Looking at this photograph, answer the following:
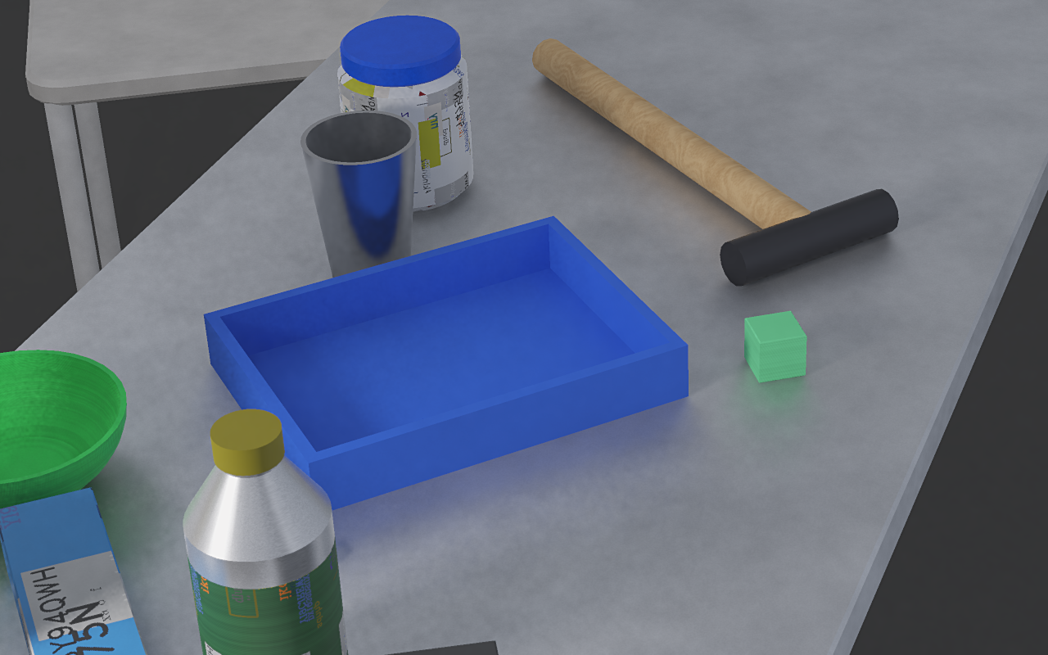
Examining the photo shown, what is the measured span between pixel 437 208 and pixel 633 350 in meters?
0.208

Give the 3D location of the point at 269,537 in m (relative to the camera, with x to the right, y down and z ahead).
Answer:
(-0.106, 0.088, 0.926)

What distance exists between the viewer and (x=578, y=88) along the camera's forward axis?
4.831 feet

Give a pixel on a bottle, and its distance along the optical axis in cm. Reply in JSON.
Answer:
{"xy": [262, 548], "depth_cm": 92.5}

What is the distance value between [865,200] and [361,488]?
1.228 feet

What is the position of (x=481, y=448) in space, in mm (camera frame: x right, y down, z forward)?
(-22, 62, 1146)

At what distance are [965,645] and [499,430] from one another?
1.191 m

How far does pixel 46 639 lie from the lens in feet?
3.244

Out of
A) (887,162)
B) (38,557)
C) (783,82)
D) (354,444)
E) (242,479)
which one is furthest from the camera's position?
(783,82)

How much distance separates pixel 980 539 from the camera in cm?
235.4

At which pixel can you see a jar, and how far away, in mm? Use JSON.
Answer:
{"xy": [417, 92], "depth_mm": 1327}

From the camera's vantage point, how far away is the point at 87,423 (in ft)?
3.845

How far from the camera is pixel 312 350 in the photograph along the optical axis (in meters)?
1.241

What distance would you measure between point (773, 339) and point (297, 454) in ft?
0.866

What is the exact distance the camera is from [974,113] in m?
1.453

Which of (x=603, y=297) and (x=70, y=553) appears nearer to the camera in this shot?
(x=70, y=553)

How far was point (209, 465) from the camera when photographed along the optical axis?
115.8 centimetres

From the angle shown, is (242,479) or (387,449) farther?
(387,449)

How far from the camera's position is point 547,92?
150.4cm
